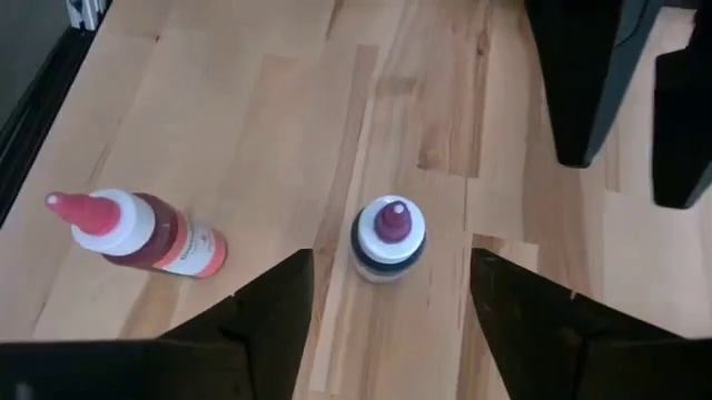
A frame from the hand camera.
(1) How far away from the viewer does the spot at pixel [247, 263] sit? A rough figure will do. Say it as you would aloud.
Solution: Two hundred thirty-seven millimetres
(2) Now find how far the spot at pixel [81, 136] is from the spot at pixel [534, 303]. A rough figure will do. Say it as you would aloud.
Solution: Three hundred eighteen millimetres
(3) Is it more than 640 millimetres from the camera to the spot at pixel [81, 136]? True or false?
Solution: False
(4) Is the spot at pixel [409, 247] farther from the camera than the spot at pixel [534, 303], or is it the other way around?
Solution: The spot at pixel [409, 247]
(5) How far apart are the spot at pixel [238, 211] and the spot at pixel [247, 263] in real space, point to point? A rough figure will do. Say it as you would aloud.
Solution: Thirty-seven millimetres
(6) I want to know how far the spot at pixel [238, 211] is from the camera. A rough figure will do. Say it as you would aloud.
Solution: Two hundred forty-eight millimetres
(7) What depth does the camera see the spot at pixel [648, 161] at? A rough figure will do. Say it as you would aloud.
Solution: Two hundred sixty millimetres
